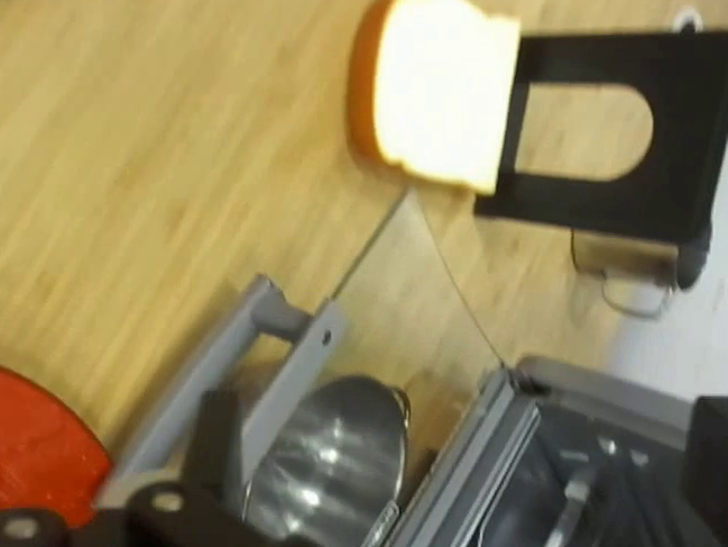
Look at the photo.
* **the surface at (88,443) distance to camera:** 36.2 centimetres.
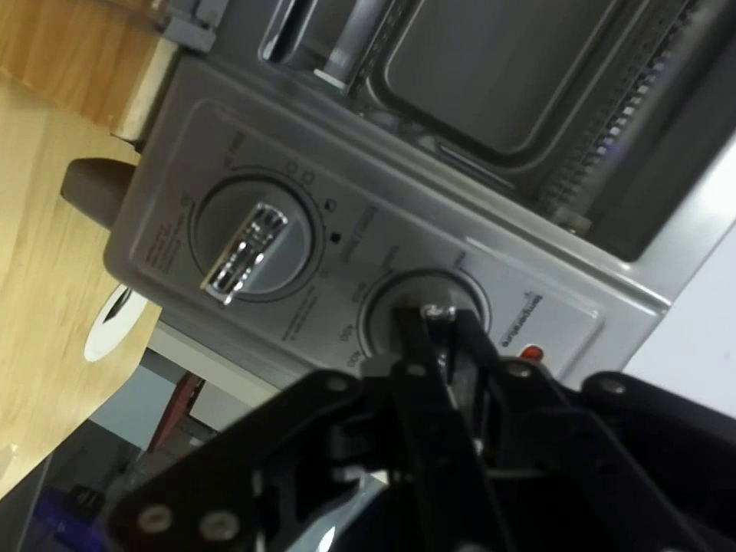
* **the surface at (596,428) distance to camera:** 10.2 centimetres.
